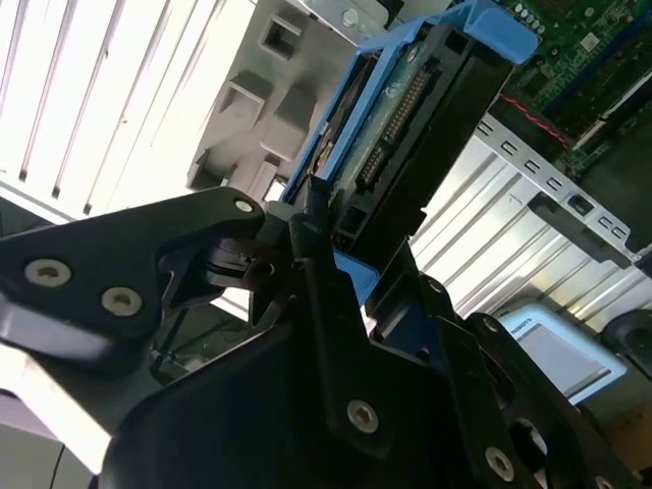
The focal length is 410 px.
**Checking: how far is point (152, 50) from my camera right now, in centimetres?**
About 40.3 centimetres.

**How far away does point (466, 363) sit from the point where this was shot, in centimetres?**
About 9.2 centimetres.

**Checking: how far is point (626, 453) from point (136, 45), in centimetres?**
About 242.5 centimetres.

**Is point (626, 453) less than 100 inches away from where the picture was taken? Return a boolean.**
True

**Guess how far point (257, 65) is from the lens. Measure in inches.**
About 15.7 inches.

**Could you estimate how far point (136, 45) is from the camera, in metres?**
About 0.402 metres.

